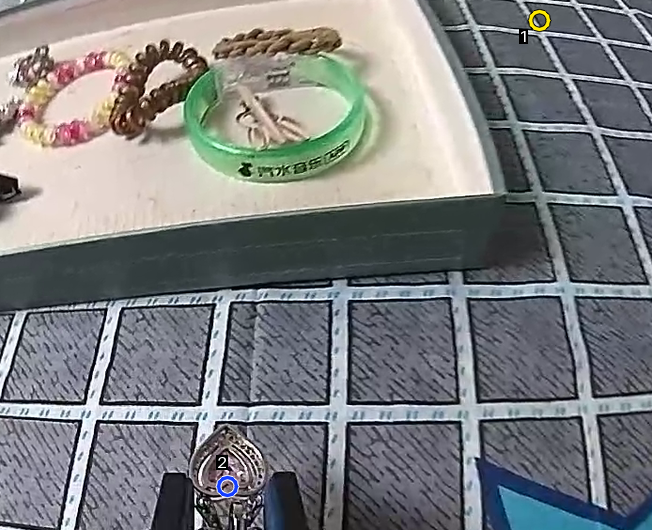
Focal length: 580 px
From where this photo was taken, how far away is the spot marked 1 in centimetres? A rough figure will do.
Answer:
30 cm
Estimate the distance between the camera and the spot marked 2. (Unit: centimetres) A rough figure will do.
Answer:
12 cm
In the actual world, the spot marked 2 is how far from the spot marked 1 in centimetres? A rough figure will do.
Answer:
31 cm
